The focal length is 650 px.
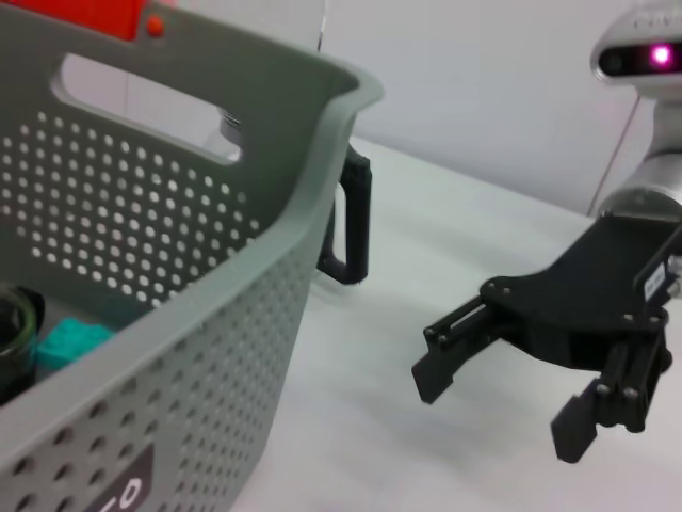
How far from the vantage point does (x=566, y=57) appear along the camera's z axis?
0.744 meters

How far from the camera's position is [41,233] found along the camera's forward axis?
366 mm

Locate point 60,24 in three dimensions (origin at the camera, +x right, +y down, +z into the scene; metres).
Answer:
(-0.132, -0.114, 0.316)

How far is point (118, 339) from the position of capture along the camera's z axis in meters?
0.139

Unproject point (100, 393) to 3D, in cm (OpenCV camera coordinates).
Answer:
(-4.4, 2.5, 12.5)

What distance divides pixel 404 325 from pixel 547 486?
0.488 feet

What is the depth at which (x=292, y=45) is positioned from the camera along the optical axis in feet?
0.916

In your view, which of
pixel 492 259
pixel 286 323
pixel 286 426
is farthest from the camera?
pixel 492 259

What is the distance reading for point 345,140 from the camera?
0.215 meters

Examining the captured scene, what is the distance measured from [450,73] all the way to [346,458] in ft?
1.887

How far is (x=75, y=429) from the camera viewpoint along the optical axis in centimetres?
13.8

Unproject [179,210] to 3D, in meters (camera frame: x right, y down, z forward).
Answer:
(-0.079, -0.026, 0.334)

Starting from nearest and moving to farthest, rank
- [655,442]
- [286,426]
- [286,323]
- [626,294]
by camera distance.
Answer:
[286,323] → [626,294] → [286,426] → [655,442]

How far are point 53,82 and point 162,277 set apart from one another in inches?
4.44

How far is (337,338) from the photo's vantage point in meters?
0.434

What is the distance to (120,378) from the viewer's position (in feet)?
0.425

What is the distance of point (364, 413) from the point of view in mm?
376

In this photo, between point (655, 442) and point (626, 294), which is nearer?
point (626, 294)

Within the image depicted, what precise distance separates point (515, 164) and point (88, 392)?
753 millimetres

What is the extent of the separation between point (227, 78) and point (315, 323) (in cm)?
19.8

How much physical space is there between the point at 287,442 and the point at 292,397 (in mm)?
35

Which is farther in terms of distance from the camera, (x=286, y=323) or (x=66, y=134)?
(x=66, y=134)

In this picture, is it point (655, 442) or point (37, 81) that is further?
point (655, 442)
